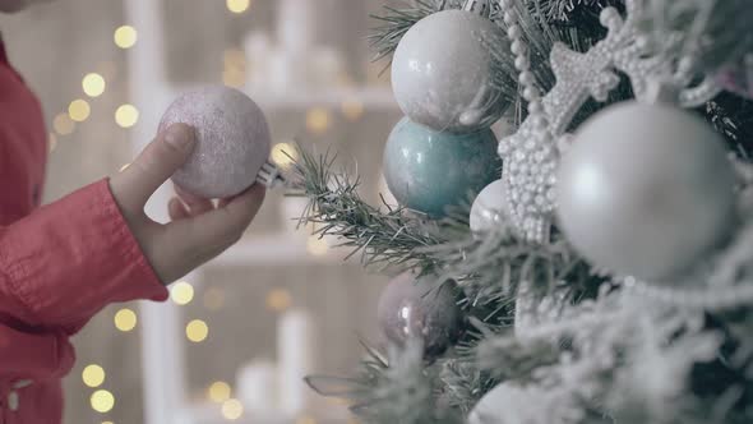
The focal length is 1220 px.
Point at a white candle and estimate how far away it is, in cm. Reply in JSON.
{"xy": [295, 360], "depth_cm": 171.7}
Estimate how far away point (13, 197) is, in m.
0.857
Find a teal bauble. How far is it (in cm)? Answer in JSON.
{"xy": [438, 166], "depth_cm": 71.7}
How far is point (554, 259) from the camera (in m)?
0.569
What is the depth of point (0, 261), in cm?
71.8
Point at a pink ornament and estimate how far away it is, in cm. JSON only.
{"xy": [220, 141], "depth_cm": 69.8}
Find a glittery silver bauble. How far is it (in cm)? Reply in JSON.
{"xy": [646, 190], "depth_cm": 49.0}
